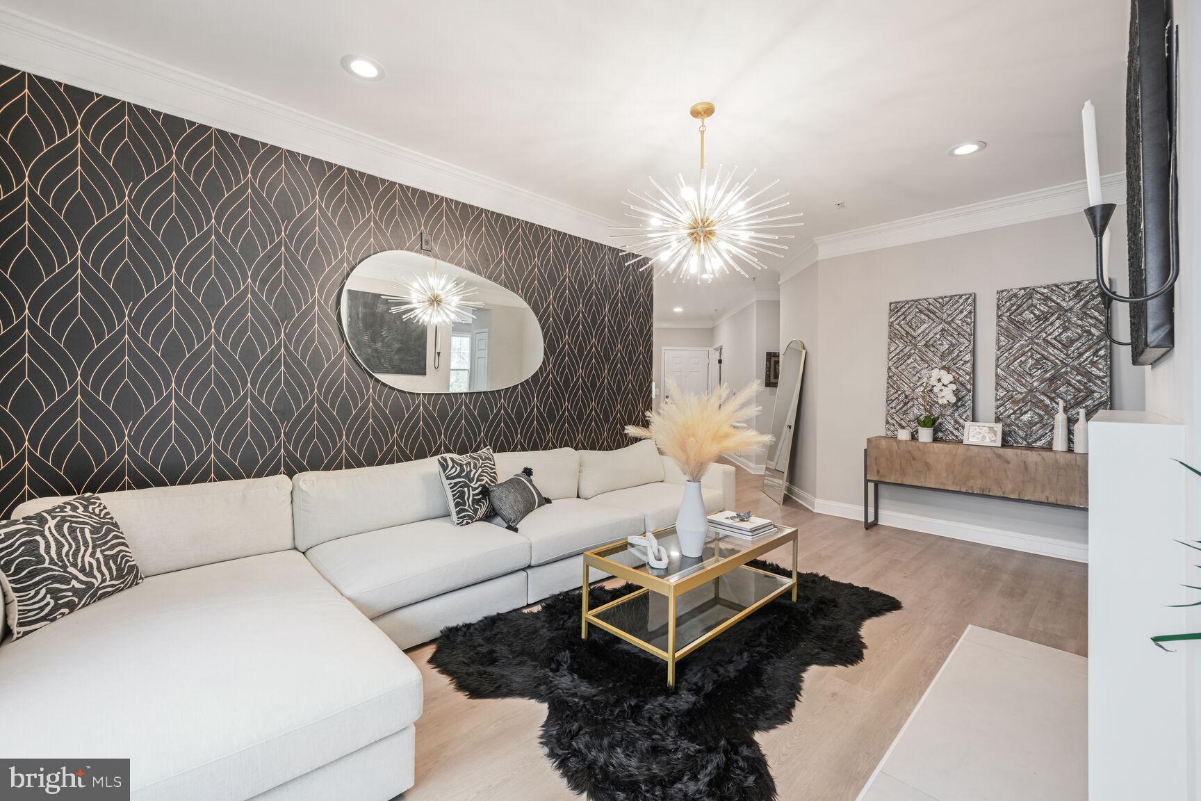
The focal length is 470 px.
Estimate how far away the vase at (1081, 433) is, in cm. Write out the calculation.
Edges: (1081, 408), (1080, 453)
Physical span ≈ 31.7 cm
Span in the image = √((1081 - 1080)² + (453 - 408)²) = 45 px
Depth = focal length · physical span / span in the image = 470 · 31.7 / 45 = 331.1 cm
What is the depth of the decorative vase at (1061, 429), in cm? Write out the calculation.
Edges: (1060, 400), (1060, 452)
Physical span ≈ 37.2 cm
Span in the image = 452 - 400 = 52 px
Depth = focal length · physical span / span in the image = 470 · 37.2 / 52 = 336.2 cm
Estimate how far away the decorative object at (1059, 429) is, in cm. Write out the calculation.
Edges: (1060, 400), (1060, 451)
Physical span ≈ 36.9 cm
Span in the image = 451 - 400 = 51 px
Depth = focal length · physical span / span in the image = 470 · 36.9 / 51 = 340.1 cm
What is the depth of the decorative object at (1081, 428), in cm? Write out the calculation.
Edges: (1081, 408), (1081, 453)
Physical span ≈ 31.6 cm
Span in the image = 453 - 408 = 45 px
Depth = focal length · physical span / span in the image = 470 · 31.6 / 45 = 330.0 cm
